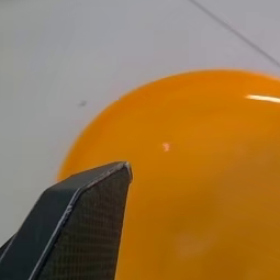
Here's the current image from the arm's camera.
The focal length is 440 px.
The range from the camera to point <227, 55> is 0.338 metres.
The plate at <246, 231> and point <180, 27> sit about 0.189 metres from each other.
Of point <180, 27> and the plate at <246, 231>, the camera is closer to the plate at <246, 231>.
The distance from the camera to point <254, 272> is 0.222 metres.
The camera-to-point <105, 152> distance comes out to 0.263 metres.
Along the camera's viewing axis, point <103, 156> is 0.262 metres out.
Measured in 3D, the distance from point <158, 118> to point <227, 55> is 0.095 metres.
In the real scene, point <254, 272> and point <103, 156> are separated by 0.109 metres, point to point.
